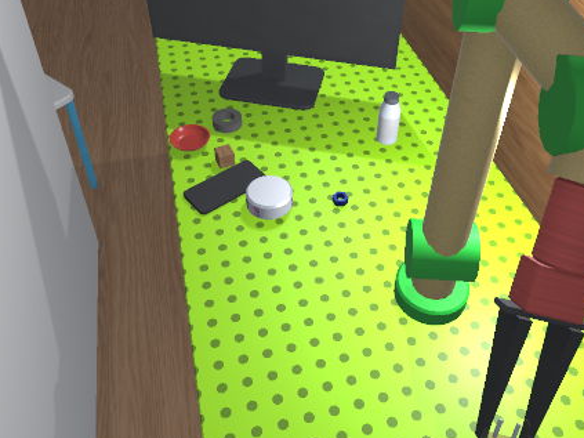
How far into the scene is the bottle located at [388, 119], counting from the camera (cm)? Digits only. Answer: 116.3
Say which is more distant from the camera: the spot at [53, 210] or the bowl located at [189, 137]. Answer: spot at [53, 210]
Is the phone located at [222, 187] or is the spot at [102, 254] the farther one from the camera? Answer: spot at [102, 254]
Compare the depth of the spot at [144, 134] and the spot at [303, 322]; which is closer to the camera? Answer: spot at [303, 322]
